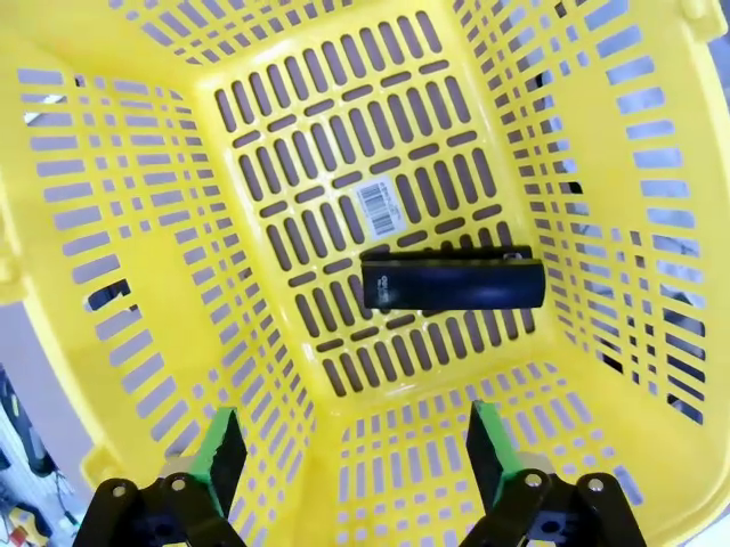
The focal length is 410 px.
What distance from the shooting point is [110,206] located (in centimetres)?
16.3

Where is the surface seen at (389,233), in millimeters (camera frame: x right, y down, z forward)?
(17, -33, 281)

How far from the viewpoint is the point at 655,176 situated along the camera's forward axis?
0.433ft

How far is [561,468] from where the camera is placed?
0.193 metres

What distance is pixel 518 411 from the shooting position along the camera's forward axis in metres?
0.247

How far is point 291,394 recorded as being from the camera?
27.5 centimetres

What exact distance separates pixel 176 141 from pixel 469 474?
0.874 feet

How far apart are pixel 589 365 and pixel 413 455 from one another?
12.9 centimetres

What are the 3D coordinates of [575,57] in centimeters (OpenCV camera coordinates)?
(9.2, -9.9, 14.7)

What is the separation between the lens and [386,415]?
0.295 m

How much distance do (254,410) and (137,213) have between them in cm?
12.8

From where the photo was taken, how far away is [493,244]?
281 millimetres

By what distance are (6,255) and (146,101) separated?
0.138 meters

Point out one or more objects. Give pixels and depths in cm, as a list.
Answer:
- basket (115, 228): 16.4 cm

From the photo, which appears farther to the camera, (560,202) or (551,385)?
(551,385)

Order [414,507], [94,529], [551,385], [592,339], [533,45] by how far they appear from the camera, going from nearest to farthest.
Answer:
[94,529] → [533,45] → [414,507] → [592,339] → [551,385]

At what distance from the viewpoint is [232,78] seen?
26.1cm

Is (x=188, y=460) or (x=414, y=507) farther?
(x=414, y=507)
